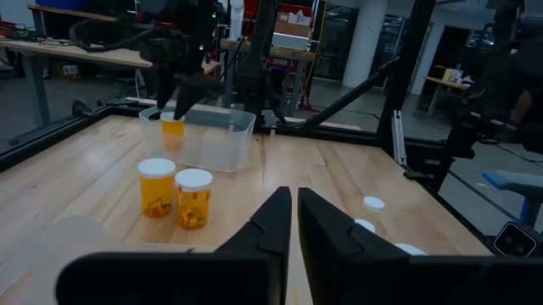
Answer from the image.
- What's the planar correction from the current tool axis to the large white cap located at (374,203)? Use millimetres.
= 121 to the right; 126 down
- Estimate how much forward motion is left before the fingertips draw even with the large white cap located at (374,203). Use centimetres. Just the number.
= 22.0
